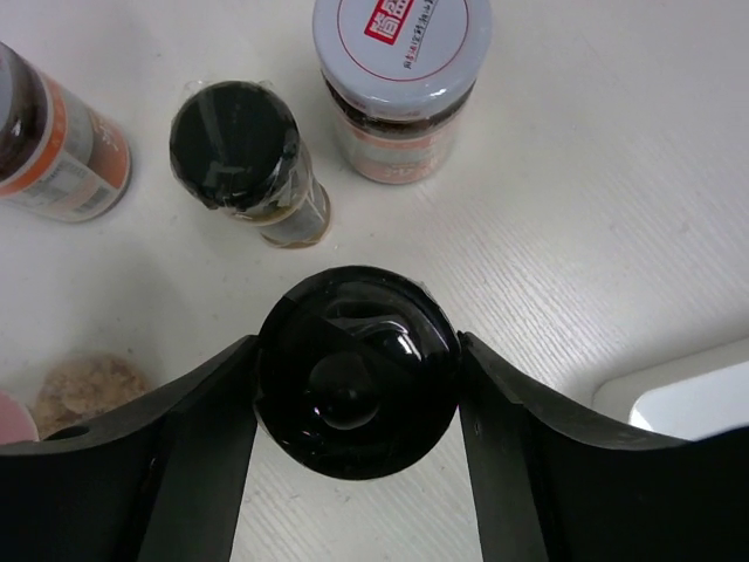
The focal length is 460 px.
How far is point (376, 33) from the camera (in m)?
0.152
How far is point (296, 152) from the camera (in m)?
0.144
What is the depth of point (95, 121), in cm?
21.6
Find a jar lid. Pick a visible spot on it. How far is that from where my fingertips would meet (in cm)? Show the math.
Where the fingertips would meet: pixel (360, 344), depth ≈ 14.9 cm
Jar lid: pixel (402, 59), depth ≈ 15.1 cm
Forward = object depth − fingertip depth = 15.1 − 14.9 = 0.2 cm
Right of the fingertips ≈ 1.3 cm
Down from the fingertips ≈ -9.3 cm
Distance = √(forward² + right² + down²) = √(0.2² + 1.3² + (-9.3)²) = 9.4 cm
